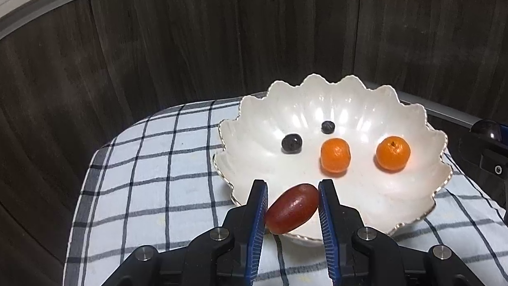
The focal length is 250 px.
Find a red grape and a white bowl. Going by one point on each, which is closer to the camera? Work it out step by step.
Red grape: at (292, 208), depth ≈ 10.8 cm
White bowl: at (253, 111), depth ≈ 35.7 cm
Compare the depths: 10.8 < 35.7
Closer: red grape
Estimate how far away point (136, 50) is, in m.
0.48
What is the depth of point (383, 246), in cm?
6.8
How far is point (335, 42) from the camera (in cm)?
61.6
